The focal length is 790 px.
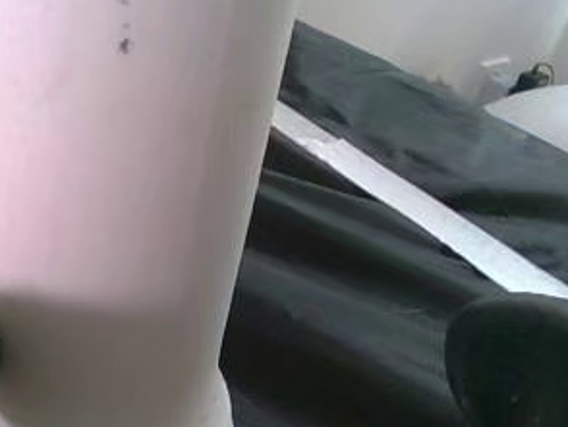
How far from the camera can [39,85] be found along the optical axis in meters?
0.078

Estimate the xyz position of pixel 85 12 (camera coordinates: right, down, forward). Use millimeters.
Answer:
(-19, -19, 74)

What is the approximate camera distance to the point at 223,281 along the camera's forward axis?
0.099 m

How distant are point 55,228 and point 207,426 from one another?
0.043m

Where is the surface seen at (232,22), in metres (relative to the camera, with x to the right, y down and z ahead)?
(-0.005, -0.019, 0.078)

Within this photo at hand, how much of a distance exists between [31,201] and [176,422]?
0.039 metres

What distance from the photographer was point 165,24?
75 millimetres

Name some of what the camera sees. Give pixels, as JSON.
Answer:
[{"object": "pale strip", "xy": [420, 205]}]

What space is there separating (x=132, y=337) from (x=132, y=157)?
2.4cm

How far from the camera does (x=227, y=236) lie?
0.310ft

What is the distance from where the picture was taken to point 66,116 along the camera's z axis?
0.079 meters

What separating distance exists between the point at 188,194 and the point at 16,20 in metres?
0.026

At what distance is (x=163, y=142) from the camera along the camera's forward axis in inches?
3.26

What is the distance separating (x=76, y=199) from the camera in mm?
85

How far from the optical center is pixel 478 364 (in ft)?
0.317
